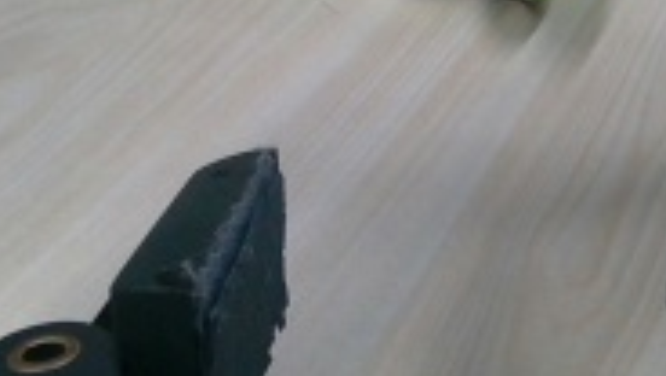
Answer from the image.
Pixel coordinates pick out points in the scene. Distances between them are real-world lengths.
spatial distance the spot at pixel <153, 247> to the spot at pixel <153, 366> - 1.2 cm
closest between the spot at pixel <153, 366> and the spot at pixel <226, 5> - the spot at pixel <153, 366>
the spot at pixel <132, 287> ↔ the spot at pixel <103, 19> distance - 20.4 cm
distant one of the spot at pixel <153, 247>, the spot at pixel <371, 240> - the spot at pixel <371, 240>
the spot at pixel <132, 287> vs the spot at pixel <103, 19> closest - the spot at pixel <132, 287>
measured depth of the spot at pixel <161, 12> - 26.4 cm
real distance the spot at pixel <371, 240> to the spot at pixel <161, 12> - 11.4 cm
